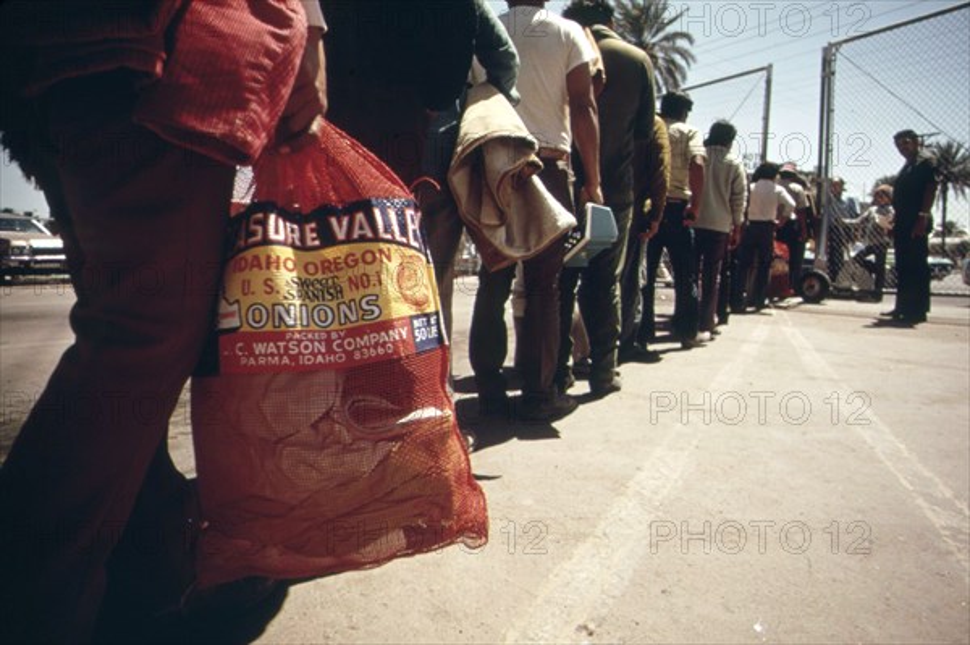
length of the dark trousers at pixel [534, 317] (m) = 0.9
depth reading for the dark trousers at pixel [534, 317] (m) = 2.9
